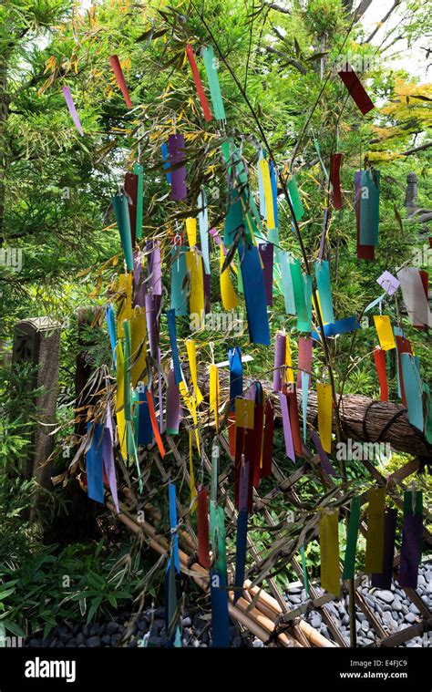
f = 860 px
The z-distance from the camera to the green paper strip at 352,540 is 7.4 feet.
The z-distance from the camera to the yellow paper strip at 120,401 is 7.7 feet.
The z-distance from the camera to the stone post at 46,377 is 14.7 feet.
The z-distance from the camera to the blue paper strip at 254,294 is 6.9 feet.
The vector from the green paper strip at 352,540 to the blue paper strip at 254,294 has a length of 2.3 feet.
Measured along its longest side, the yellow paper strip at 120,401 is about 1.1 feet.
